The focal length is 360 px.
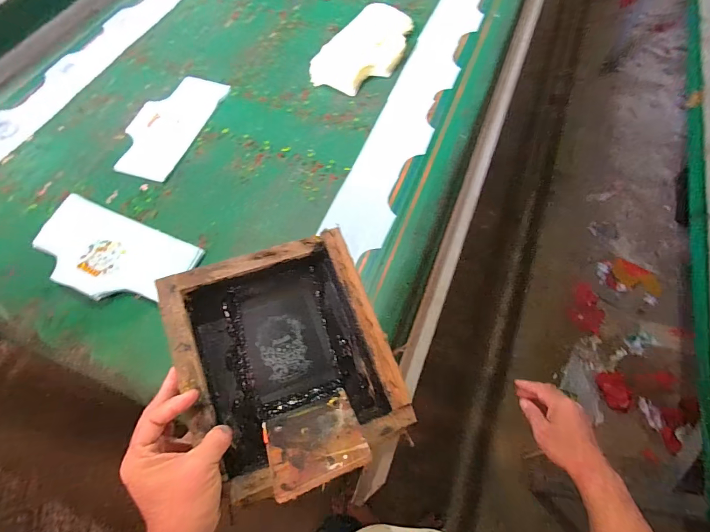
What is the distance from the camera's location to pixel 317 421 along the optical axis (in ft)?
1.344

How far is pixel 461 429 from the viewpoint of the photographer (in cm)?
146.1

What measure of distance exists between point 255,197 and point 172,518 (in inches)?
24.54

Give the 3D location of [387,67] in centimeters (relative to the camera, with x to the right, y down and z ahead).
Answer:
(8.8, -52.9, 98.8)

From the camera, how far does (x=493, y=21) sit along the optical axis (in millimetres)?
1125

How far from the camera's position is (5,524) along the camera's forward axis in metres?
1.298

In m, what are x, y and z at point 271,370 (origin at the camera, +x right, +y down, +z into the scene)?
(-0.105, 0.133, 0.460)

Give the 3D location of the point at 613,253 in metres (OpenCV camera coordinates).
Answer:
(1.262, -0.059, 1.765)

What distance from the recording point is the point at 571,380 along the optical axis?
150.1cm

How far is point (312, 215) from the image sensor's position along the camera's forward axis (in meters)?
0.791

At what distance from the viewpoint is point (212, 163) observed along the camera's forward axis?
0.869 metres

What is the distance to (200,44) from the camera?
1.103 meters

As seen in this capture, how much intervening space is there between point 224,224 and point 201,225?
0.158 feet

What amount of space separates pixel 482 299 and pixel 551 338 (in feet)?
1.111

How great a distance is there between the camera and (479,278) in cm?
178.5

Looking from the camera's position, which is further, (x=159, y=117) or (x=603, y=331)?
(x=603, y=331)

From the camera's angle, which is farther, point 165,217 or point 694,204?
point 694,204

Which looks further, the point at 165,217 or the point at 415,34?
the point at 415,34

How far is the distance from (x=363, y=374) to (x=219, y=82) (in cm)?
92.1

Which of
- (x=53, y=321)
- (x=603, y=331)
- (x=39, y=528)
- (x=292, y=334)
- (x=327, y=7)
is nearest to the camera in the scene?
(x=292, y=334)

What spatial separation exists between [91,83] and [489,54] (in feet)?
3.693

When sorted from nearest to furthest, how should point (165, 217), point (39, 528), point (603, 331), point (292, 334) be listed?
point (292, 334) < point (165, 217) < point (39, 528) < point (603, 331)

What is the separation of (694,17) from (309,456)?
178.5cm
